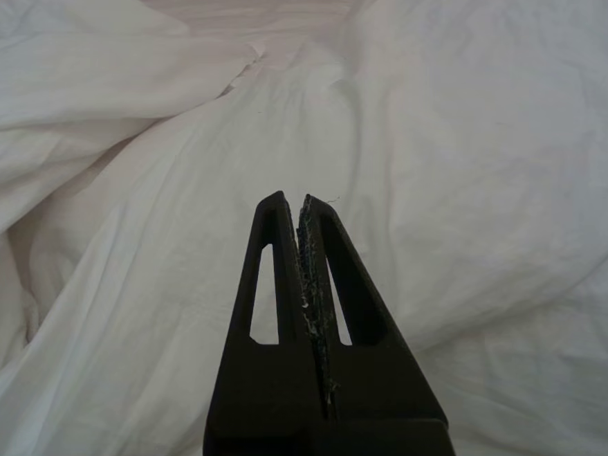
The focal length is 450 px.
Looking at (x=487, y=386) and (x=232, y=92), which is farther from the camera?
(x=232, y=92)

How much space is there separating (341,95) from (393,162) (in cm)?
8.1

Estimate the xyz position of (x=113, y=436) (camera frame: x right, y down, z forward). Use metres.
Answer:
(-0.117, 0.128, 0.263)

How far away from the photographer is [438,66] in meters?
0.394

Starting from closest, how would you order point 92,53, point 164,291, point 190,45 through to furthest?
point 164,291 → point 92,53 → point 190,45

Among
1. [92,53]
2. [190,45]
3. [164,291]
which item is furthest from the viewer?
[190,45]

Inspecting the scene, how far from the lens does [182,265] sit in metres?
0.317

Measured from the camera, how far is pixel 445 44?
1.359 ft

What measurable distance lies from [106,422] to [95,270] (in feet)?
0.358

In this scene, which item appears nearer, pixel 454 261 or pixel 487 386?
pixel 454 261

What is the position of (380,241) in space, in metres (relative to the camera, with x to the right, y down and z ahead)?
(0.052, 0.009, 0.316)

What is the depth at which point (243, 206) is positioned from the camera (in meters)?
0.329

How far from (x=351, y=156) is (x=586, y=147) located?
181 millimetres

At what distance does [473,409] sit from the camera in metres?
0.394

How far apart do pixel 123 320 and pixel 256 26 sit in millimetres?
904

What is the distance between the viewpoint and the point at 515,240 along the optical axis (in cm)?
33.4

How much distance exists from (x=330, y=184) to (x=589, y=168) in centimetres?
19.6

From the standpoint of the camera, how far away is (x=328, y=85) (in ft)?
1.265

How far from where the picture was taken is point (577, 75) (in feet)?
1.272

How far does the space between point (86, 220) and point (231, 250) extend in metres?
0.134

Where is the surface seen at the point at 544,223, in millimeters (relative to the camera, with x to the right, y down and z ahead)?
(173, -3, 339)

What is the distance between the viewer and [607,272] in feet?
1.175

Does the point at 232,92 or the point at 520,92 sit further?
the point at 232,92
